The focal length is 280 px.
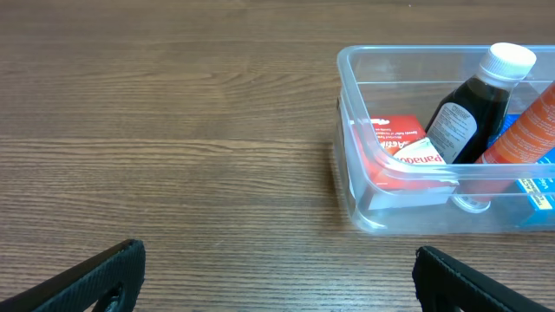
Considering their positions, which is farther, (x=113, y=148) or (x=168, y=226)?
(x=113, y=148)

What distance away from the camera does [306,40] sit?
0.440m

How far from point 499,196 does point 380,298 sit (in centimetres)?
10.7

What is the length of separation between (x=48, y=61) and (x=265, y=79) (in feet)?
0.990

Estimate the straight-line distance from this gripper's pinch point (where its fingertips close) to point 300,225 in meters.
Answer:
0.142

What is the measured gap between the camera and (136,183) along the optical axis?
25.7cm

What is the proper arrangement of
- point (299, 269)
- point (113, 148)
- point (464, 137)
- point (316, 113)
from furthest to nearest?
point (316, 113)
point (113, 148)
point (464, 137)
point (299, 269)

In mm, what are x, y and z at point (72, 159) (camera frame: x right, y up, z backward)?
(-203, -3, -273)

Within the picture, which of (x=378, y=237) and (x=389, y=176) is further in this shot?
(x=378, y=237)

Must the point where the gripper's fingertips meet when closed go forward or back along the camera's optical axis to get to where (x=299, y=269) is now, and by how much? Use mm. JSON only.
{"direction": "forward", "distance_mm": 116}

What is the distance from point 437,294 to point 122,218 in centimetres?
23.4

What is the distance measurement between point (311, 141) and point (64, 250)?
0.767ft

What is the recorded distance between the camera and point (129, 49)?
16.07 inches

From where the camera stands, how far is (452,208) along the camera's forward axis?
0.647 feet

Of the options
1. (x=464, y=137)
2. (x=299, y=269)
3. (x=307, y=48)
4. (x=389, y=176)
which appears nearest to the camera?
(x=389, y=176)

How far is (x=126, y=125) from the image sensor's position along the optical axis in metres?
0.306

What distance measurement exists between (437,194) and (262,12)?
1.477 feet

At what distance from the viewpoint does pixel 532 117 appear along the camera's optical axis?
0.602 ft

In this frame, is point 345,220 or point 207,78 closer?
point 345,220

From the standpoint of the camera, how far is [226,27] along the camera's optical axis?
0.461 metres

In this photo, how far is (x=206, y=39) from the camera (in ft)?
1.421

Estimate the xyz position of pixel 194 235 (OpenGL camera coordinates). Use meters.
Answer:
(-0.068, -0.063, -0.226)

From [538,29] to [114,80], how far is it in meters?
0.692

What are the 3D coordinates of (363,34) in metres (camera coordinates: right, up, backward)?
(0.138, 0.201, -0.459)

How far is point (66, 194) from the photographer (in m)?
0.248

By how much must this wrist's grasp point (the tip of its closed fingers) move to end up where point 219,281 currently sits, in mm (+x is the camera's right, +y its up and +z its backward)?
(-42, -57, -109)

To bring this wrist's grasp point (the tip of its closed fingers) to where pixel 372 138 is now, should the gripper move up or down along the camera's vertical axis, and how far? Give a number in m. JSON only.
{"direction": "up", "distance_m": 0.045}
